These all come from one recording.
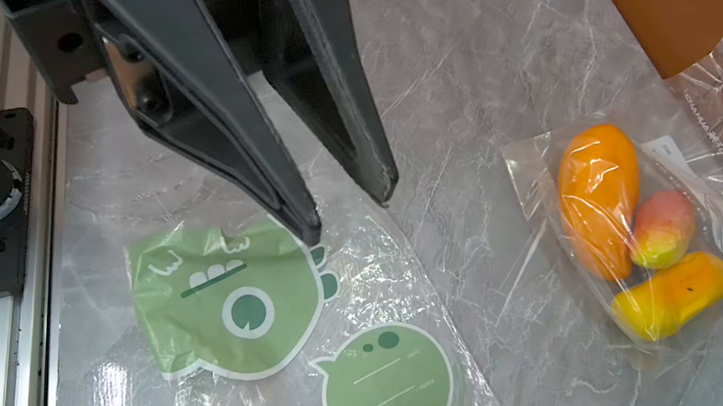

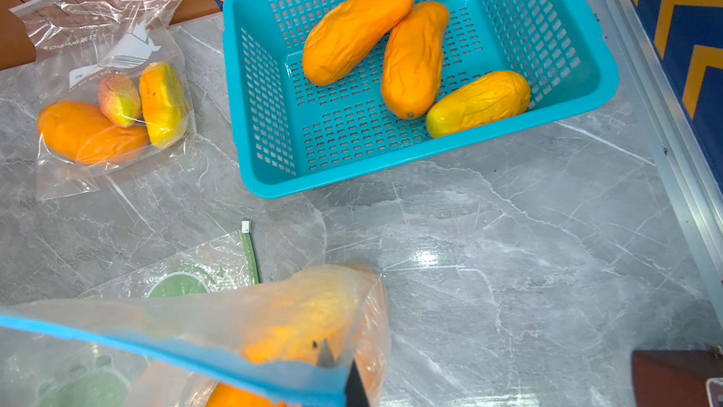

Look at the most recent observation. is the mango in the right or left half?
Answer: left
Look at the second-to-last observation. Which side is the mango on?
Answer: right
